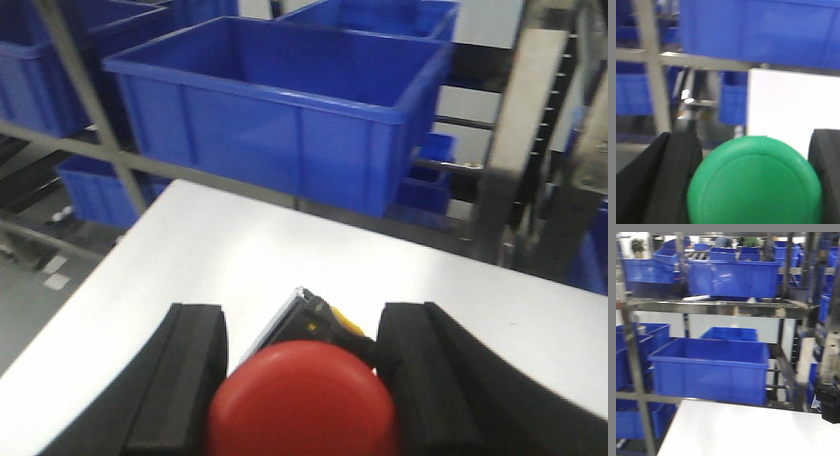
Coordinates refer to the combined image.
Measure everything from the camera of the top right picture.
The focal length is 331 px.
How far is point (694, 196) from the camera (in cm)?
9.1
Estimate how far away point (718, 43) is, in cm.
71.0
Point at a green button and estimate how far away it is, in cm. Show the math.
Pixel: (755, 190)
Endpoints: (689, 190), (821, 190)
Apparent span = 821 - 689 = 132 px
Physical span ≈ 3.7 cm
Depth = focal length × physical span / apparent span = 331 × 3.7 / 132 = 9.3 cm
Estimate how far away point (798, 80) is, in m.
0.66
